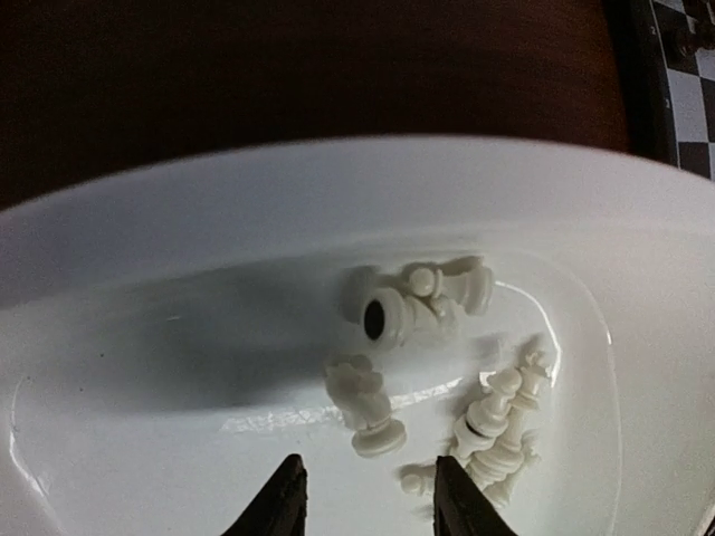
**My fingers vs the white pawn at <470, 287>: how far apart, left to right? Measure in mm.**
I'd say 29 mm to the right.

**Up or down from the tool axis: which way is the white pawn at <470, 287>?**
Move up.

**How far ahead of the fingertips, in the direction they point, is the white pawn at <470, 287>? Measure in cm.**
Roughly 3.5 cm ahead of the tips.

